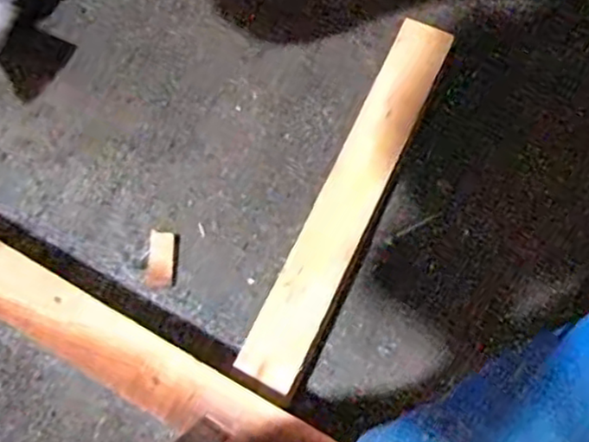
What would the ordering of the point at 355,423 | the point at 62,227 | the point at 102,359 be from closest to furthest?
1. the point at 102,359
2. the point at 355,423
3. the point at 62,227

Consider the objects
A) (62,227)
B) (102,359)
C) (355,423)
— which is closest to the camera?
(102,359)

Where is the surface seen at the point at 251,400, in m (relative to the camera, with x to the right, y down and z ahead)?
(-0.026, 0.112, 0.436)

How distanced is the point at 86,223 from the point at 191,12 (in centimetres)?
20.7

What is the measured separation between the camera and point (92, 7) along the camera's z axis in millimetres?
632

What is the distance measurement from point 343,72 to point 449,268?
18.8 cm

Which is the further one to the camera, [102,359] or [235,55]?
[235,55]

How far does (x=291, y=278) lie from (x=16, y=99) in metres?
0.31

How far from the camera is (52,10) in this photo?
0.63m

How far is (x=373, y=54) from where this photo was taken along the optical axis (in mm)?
581

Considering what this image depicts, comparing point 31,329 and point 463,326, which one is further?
point 463,326

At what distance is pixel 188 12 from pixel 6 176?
0.689 ft

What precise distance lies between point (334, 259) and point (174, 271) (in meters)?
0.14

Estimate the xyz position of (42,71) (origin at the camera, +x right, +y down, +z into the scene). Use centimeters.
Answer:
(-22.2, -13.3, 62.5)

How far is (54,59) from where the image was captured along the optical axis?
2.057 feet

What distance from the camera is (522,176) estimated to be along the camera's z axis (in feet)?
1.75

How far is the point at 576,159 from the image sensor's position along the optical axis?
51.6cm

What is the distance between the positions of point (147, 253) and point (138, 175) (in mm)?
70

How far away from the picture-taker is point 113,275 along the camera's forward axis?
0.57 meters

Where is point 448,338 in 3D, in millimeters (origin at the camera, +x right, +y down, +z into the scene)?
(120, 91, 530)

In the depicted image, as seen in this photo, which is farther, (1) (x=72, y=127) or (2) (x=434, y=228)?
(1) (x=72, y=127)

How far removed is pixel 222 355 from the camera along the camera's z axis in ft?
1.76

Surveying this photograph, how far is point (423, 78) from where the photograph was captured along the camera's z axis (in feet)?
1.74
